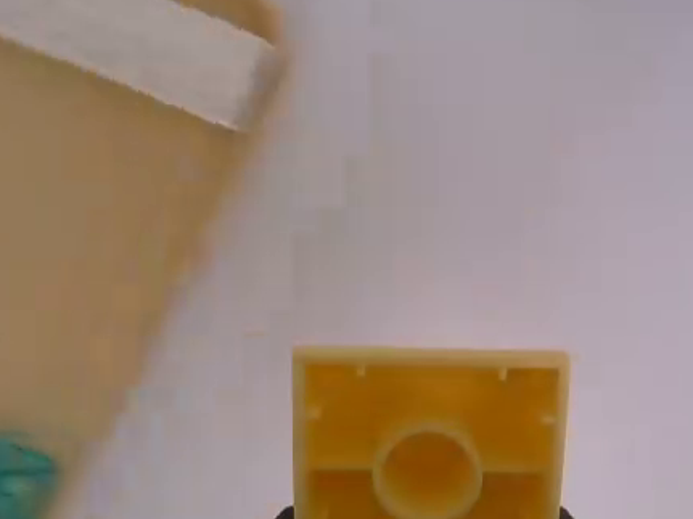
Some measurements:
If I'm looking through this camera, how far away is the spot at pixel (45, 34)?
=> approx. 0.225 m
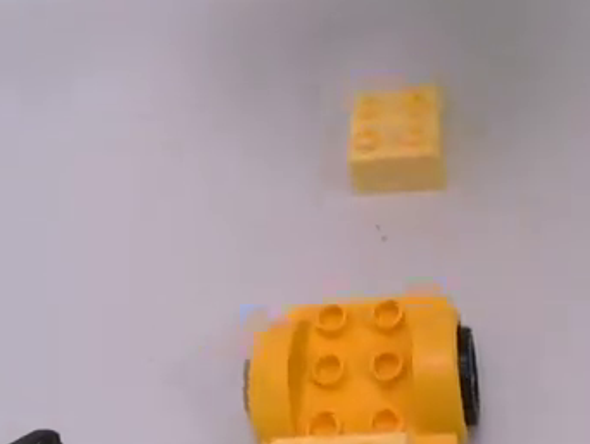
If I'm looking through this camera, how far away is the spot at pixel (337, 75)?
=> approx. 0.294 m
